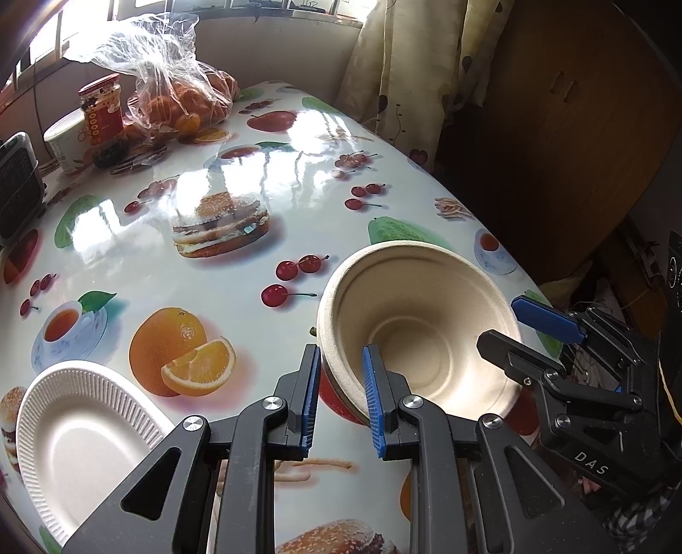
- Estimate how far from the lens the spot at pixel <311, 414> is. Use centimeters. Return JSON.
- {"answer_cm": 8.0}
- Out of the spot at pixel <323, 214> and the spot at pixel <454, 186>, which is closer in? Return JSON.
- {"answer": "spot at pixel <323, 214>"}
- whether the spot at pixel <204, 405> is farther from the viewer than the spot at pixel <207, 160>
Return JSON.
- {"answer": false}
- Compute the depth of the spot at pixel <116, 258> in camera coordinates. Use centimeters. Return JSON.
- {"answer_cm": 17.3}
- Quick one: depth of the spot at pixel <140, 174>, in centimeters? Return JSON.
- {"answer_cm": 23.6}
